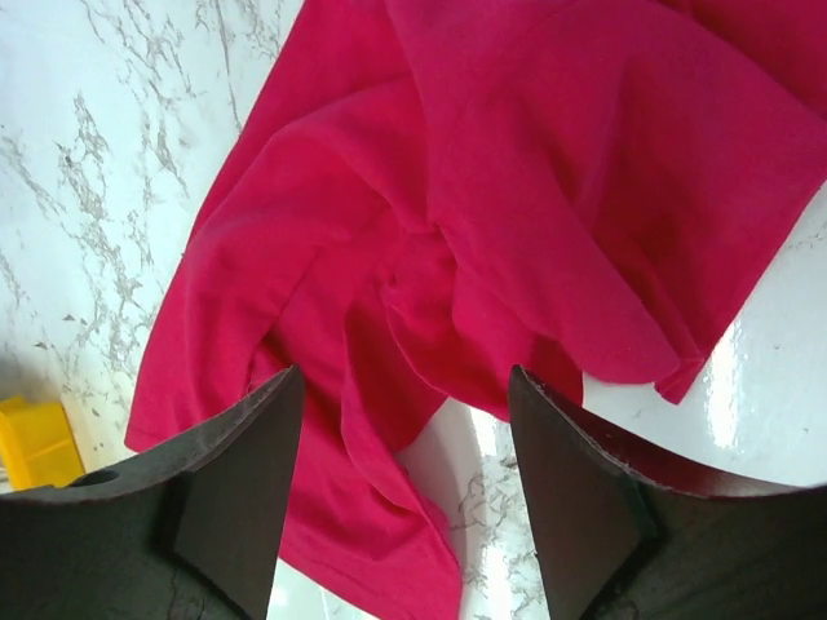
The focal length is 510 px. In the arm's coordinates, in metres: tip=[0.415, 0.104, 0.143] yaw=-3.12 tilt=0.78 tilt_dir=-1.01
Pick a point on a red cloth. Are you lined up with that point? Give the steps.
Red cloth: pixel (673, 122)
Going straight down, the gripper lands at: (503, 313)
Gap right in the picture ≈ 0.064 m
Gap up in the picture ≈ 0.083 m
Picture right, in the arm's axes = (cos(yaw), sin(yaw)) = (cos(-3.12), sin(-3.12)) = (-1.000, -0.022)
Picture up, in the arm's axes = (-sin(yaw), cos(yaw)) = (0.022, -1.000)
Move = gap right * picture right + gap up * picture up = 0.064 * (-1.000, -0.022) + 0.083 * (0.022, -1.000) = (-0.062, -0.084) m
New position = tip + move = (0.415, 0.104) + (-0.062, -0.084) = (0.353, 0.020) m
Length of the move = sqrt((-0.062)^2 + (-0.084)^2) = 0.104 m
Lined up (within 0.02 m)? 0.104 >= 0.02, so no
